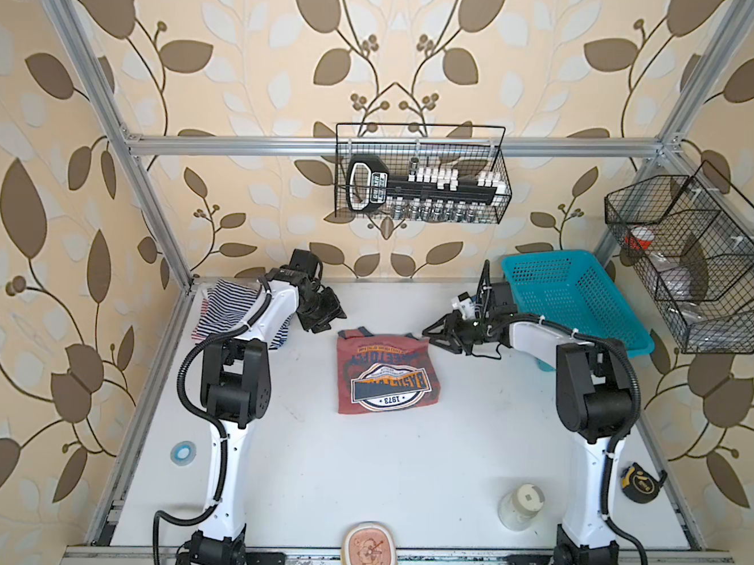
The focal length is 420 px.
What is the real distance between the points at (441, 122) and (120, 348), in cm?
87.8
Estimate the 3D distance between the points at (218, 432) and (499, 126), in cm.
82.8
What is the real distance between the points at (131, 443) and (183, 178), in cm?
64.1
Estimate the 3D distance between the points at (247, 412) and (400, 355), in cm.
47.8
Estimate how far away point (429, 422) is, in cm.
95.1
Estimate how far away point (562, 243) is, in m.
1.171
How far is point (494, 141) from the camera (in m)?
0.928
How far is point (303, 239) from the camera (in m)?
1.159
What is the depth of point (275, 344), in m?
1.037
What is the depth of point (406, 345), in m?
1.017
